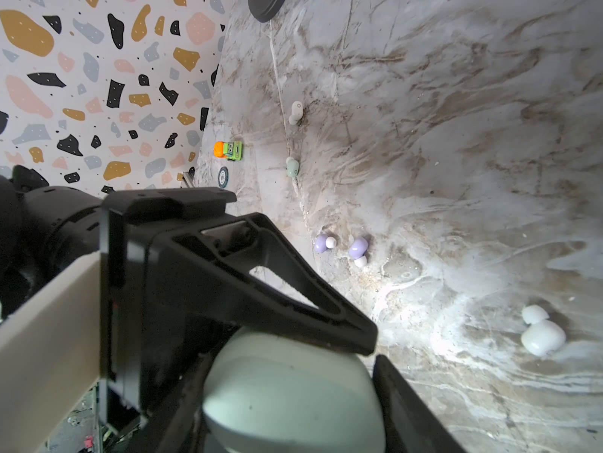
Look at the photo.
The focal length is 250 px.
<question>Find the difference in distance from the camera, the cream bud at pixel (295, 112) versus the mint charging case at pixel (289, 391).</question>
<answer>approx. 24.9 cm</answer>
<question>Find the difference in distance from the camera, the mint bud at pixel (291, 168) versus the surface at (465, 21).</question>
<answer>approx. 12.8 cm</answer>
<question>Find the difference in distance from the camera, the surface at (549, 242) versus the surface at (190, 198).</question>
<answer>approx. 5.7 cm</answer>
<question>Find the difference in distance from the camera, the surface at (118, 29) versus the surface at (577, 194).</question>
<answer>approx. 31.8 cm</answer>
